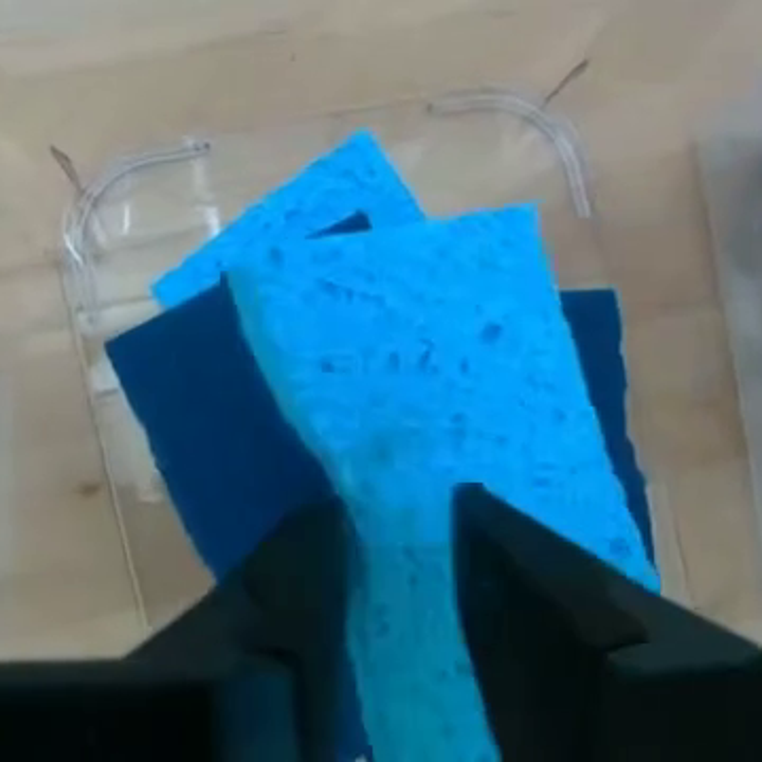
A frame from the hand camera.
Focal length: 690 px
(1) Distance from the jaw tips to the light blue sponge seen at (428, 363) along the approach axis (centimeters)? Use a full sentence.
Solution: The along-axis distance from the fingertips to the light blue sponge seen at (428, 363) works out to 1.1 cm.
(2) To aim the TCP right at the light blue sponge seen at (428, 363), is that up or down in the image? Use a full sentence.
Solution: In image space, the end effector points at the light blue sponge seen at (428, 363) after moving up.
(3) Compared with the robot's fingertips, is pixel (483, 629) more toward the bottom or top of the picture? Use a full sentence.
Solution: Pixel (483, 629) is closer to the bottom edge than the robot's fingertips.
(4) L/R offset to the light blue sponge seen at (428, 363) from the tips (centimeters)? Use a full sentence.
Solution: Lining my fingers up with the light blue sponge seen at (428, 363) takes a sideways move of 0.6 cm to the right.
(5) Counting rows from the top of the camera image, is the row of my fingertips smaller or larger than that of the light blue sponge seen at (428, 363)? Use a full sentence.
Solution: The row number is larger for the fingertips.
